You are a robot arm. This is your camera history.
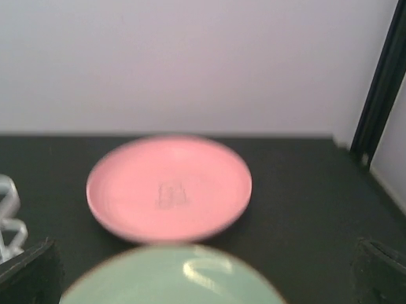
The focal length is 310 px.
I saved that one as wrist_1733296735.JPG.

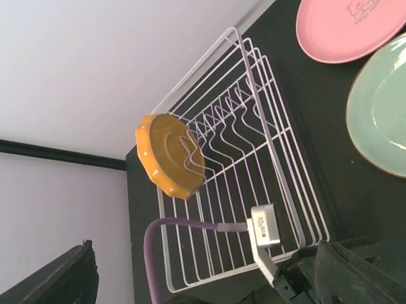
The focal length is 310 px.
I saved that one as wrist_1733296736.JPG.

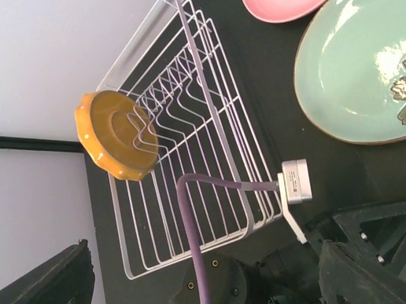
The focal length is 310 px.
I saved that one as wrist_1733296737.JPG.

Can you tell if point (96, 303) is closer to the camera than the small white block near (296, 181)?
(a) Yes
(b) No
b
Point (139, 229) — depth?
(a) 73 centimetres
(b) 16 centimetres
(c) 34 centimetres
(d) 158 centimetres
a
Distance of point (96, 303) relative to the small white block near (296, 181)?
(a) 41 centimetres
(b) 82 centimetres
b
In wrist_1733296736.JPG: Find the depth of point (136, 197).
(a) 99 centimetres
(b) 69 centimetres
a
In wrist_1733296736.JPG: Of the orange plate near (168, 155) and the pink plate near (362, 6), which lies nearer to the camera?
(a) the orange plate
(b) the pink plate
b
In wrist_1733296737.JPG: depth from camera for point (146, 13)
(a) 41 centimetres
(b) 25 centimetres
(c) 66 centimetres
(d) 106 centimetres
c
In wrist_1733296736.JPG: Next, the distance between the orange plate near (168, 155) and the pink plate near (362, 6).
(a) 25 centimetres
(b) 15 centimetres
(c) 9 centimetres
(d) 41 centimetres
d
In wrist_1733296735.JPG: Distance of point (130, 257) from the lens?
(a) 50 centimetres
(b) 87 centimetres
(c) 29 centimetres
c
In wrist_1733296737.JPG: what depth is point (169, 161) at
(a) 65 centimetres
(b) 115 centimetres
a
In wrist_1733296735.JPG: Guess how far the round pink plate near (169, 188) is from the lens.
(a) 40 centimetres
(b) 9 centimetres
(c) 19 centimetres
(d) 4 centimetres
a
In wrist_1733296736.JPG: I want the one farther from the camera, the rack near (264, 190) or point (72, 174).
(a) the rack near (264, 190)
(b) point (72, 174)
b
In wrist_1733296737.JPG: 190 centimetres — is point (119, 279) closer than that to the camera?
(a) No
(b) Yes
b
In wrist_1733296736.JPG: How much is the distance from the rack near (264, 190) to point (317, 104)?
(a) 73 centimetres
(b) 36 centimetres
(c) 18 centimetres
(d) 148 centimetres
c
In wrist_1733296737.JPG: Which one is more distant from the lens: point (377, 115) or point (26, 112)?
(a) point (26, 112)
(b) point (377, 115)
a
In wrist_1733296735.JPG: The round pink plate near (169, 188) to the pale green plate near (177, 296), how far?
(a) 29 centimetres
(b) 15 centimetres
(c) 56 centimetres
b
